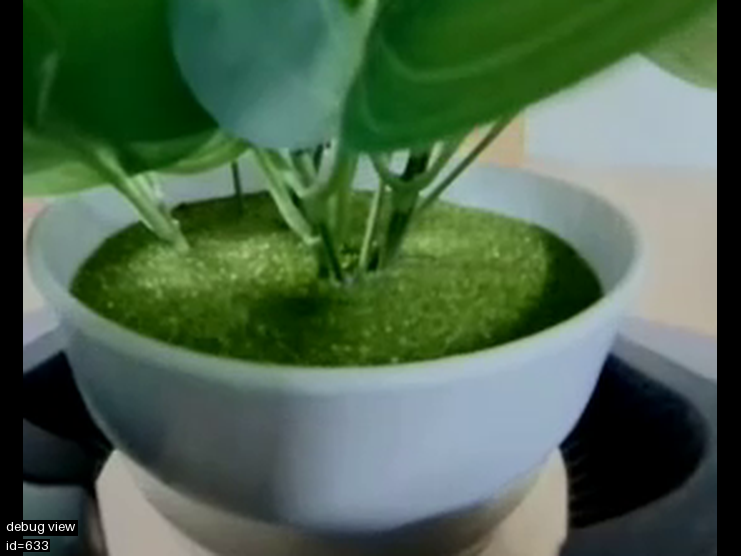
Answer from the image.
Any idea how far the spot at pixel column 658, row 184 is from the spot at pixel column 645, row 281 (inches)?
9.4

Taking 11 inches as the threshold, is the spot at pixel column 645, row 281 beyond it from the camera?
no

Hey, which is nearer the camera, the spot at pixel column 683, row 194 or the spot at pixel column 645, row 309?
spot at pixel column 645, row 309

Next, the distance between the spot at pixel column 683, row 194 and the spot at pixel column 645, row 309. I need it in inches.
9.7

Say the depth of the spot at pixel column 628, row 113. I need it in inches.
16.8

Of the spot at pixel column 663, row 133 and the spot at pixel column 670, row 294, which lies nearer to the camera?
spot at pixel column 670, row 294

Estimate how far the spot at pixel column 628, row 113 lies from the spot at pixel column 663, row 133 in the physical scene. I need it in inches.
2.1

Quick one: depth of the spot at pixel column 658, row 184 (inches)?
14.5

